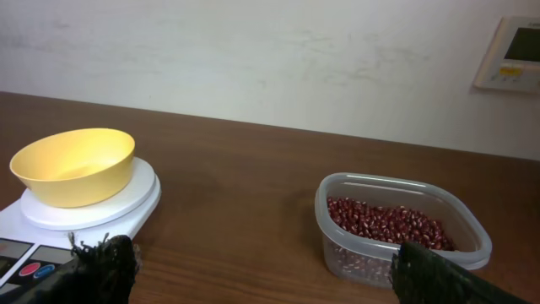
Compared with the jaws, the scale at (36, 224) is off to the left.
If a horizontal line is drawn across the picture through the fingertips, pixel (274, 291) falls below it.
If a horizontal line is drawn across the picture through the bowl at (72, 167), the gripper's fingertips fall below it.
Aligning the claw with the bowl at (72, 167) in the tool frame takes 10.1in left and 3.7in down.
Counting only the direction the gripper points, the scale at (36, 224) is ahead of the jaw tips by 6.0in.
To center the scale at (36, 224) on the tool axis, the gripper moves 9.5in left and 4.5in down.
